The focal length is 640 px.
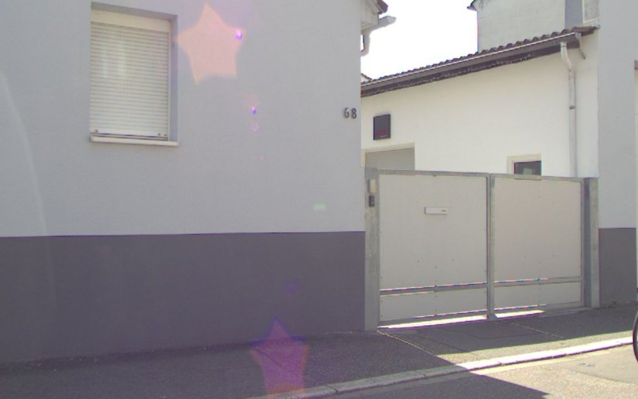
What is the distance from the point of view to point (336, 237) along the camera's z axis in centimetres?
752

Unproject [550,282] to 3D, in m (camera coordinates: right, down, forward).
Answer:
(3.36, 1.16, 9.65)

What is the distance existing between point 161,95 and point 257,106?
3.41 feet

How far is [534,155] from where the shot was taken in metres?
11.0

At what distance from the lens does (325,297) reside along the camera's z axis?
292 inches

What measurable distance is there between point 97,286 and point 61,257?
0.44m

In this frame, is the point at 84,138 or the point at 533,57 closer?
the point at 84,138

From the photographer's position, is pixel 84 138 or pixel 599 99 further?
pixel 599 99

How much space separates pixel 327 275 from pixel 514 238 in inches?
126

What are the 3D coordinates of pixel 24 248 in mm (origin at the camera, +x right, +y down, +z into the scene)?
(-2631, 421, 5537)

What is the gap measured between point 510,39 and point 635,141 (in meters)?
2.80

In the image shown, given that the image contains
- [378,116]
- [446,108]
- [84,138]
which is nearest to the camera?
[84,138]

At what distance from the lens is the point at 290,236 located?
7.14 m

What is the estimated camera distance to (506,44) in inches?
421

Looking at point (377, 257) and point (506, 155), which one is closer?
point (377, 257)

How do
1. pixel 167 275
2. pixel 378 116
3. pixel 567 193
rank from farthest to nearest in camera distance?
pixel 378 116 > pixel 567 193 > pixel 167 275

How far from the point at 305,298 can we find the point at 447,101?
6544 mm

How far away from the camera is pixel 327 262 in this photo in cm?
738

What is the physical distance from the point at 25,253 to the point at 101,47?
2.07 metres

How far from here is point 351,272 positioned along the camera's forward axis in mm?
7585

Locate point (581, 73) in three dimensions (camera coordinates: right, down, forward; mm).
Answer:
(4040, -1891, 10231)

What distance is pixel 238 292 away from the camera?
22.3 feet

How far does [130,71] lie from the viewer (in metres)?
6.35
